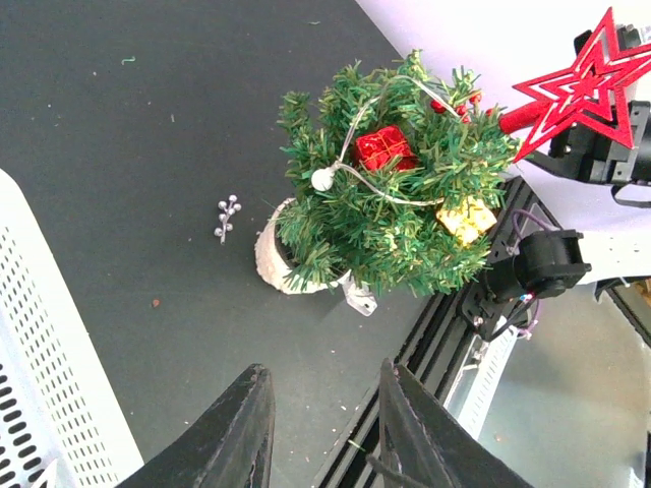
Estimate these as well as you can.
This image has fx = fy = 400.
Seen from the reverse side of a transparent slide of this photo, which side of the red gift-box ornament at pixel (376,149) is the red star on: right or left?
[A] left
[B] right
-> A
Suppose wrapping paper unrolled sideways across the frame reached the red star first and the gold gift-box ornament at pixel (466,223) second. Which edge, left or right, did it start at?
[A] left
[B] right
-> B
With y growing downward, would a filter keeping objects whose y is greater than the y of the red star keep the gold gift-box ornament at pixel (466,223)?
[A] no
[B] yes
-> B
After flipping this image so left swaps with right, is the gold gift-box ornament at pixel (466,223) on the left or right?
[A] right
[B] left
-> B
